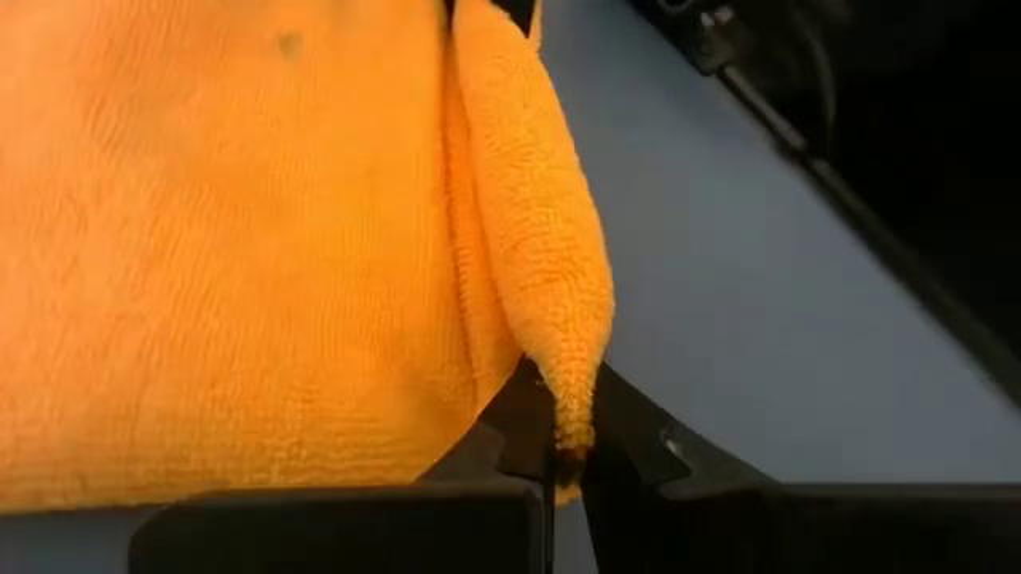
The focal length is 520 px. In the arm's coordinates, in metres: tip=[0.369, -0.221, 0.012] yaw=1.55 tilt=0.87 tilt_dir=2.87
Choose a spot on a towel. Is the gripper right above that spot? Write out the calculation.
Towel: at (303, 236)
Spot straight below the gripper: (563, 381)
Gap right in the image ≈ -0.060 m
Gap up in the image ≈ 0.038 m
Image right, in the arm's axes = (cos(yaw), sin(yaw)) = (cos(1.55), sin(1.55)) = (0.021, 1.000)
Image up, in the arm's axes = (-sin(yaw), cos(yaw)) = (-1.000, 0.021)
Move = gap right * image right + gap up * image up = -0.060 * (0.021, 1.000) + 0.038 * (-1.000, 0.021) = (-0.039, -0.059) m
New position = tip + move = (0.369, -0.221) + (-0.039, -0.059) = (0.330, -0.280) m
Length of the move = sqrt((-0.039)^2 + (-0.059)^2) = 0.071 m
Lined up (within 0.02 m)? 0.071 >= 0.02, so no
